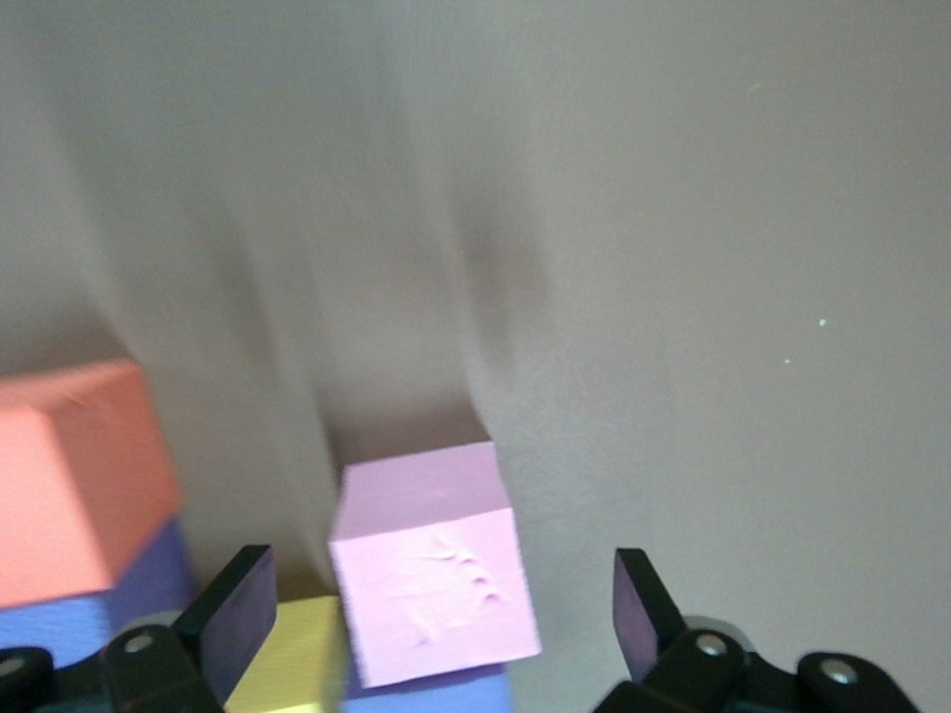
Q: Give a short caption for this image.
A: Colourful blocks near a robot gripper
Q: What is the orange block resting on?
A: The orange block is on top of a blue block.
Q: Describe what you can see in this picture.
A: Orange, pink, yellow and blue blocks, some of them stacked, sit on a plain grey surface, with your two black gripper fingers at the bottom edge.
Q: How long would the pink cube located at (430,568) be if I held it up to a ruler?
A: 8.1 centimeters
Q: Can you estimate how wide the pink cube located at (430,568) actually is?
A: 5.4 centimeters
